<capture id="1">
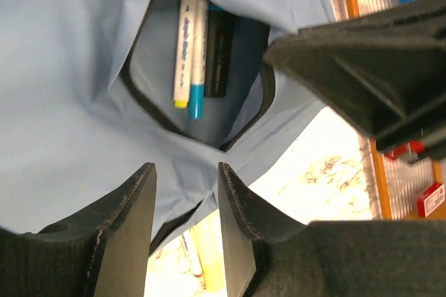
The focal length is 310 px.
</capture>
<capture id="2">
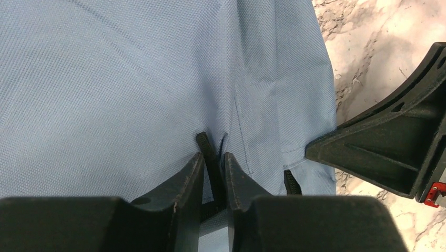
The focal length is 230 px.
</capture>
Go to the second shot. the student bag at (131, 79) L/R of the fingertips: Left.
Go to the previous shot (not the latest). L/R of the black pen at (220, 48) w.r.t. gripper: Right.
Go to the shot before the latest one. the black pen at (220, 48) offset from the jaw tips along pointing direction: 13.7 centimeters.
